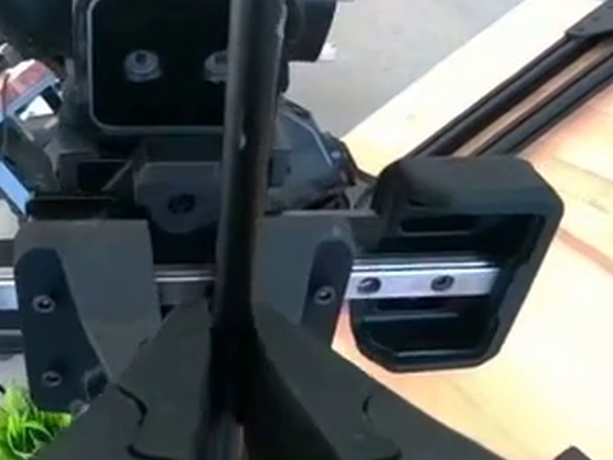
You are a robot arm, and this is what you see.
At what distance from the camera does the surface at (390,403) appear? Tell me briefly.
Seen from the camera, the surface at (390,403) lies at a depth of 7.4 centimeters.
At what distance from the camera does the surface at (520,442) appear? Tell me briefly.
Seen from the camera, the surface at (520,442) lies at a depth of 49.8 centimeters.
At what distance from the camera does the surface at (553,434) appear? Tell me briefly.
Seen from the camera, the surface at (553,434) lies at a depth of 49.4 centimeters.
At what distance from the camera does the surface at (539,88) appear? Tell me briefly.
Seen from the camera, the surface at (539,88) lies at a depth of 73.2 centimeters.
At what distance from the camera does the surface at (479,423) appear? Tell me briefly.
Seen from the camera, the surface at (479,423) lies at a depth of 51.7 centimeters.
